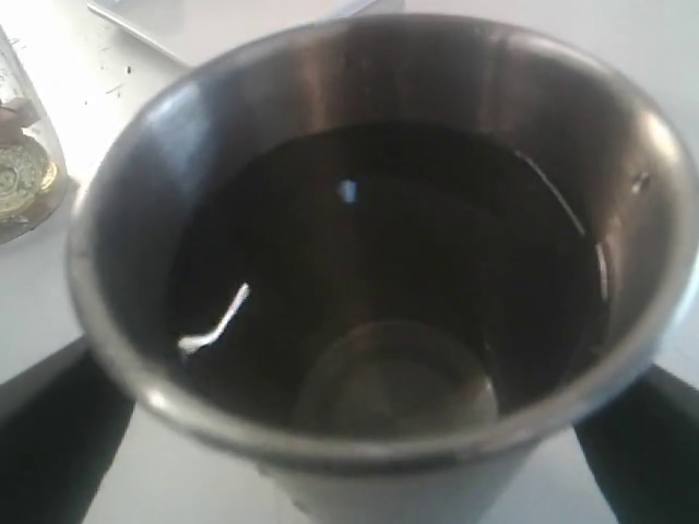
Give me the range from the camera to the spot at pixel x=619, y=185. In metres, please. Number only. 0.093
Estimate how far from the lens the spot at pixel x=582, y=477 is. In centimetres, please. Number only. 16.6
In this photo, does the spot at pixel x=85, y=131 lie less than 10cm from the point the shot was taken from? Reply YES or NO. NO
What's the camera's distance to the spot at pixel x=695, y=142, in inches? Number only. 10.3
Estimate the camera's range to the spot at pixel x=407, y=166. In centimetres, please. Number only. 13.5
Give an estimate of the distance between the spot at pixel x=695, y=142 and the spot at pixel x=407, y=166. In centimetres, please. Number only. 20.1
